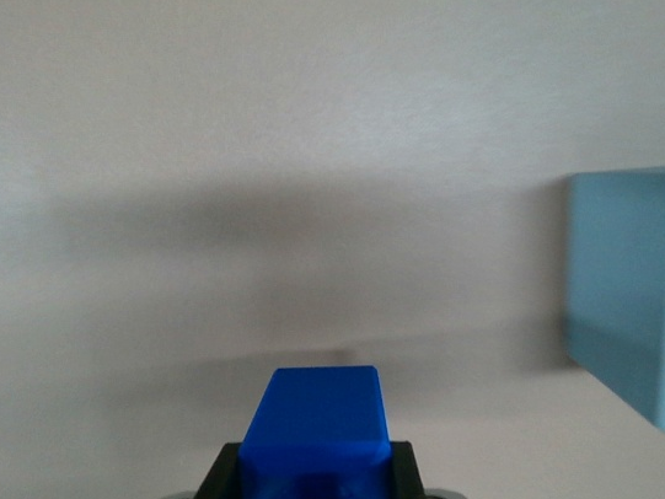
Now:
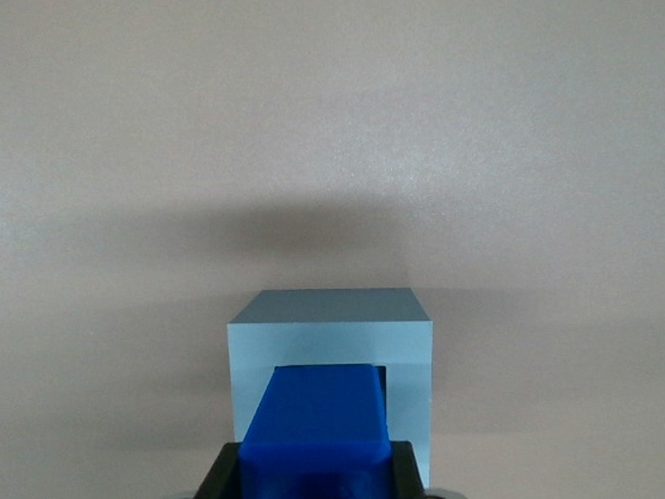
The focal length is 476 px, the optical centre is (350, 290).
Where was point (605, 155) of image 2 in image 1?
out of view
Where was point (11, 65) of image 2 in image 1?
out of view
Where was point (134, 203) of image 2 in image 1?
[401, 73]
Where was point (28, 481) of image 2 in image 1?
hidden
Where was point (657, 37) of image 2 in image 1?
out of view
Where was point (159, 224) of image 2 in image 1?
[431, 99]
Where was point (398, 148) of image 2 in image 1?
out of view
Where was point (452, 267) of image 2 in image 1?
out of view
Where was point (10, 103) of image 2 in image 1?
out of view
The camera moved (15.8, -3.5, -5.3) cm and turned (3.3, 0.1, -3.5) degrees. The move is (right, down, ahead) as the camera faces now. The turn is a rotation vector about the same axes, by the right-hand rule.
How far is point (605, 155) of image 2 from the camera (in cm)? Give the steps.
Match in image 1: out of view, so can't triangulate
Estimated depth ~ 27.4 cm
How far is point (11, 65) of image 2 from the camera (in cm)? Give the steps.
Match in image 1: out of view, so can't triangulate
Estimated depth ~ 26.7 cm
